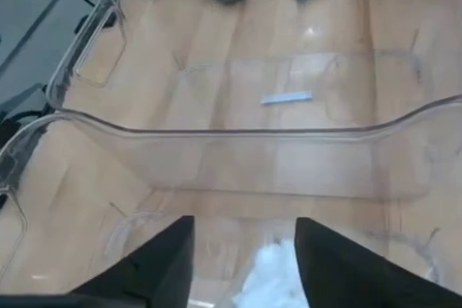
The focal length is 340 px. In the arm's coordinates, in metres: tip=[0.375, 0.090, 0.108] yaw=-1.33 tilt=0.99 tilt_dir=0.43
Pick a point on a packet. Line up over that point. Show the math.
Packet: at (269, 293)
Going straight down, the gripper lands at: (285, 300)
Gap right in the picture ≈ -0.009 m
Gap up in the picture ≈ 0.004 m
Picture right, in the arm's axes = (cos(yaw), sin(yaw)) = (cos(-1.33), sin(-1.33)) = (0.238, -0.971)
Picture up, in the arm's axes = (-sin(yaw), cos(yaw)) = (0.971, 0.238)
Move = gap right × picture right + gap up × picture up = -0.009 × (0.238, -0.971) + 0.004 × (0.971, 0.238) = (0.002, 0.010) m
New position = tip + move = (0.375, 0.090) + (0.002, 0.010) = (0.377, 0.100) m
Length of the move = √(0.002² + 0.010²) = 0.010 m
Already lined up (within 0.02 m)? 0.010 < 0.02, so yes
